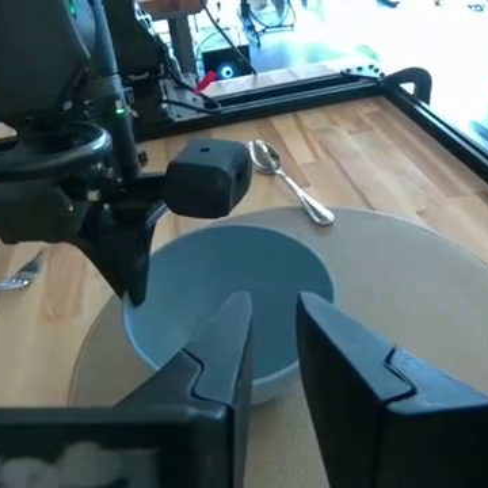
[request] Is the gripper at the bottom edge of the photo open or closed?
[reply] Open
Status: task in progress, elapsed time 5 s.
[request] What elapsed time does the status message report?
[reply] 5 s
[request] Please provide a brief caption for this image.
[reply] Robotic grippers at a table setting
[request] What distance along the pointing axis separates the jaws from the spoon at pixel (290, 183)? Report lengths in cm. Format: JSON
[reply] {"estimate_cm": 41.8}
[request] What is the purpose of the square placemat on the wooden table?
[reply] The placemat is round rather than square, and it lies beneath the tableware.
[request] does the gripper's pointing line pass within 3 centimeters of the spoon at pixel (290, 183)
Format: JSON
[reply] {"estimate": false}
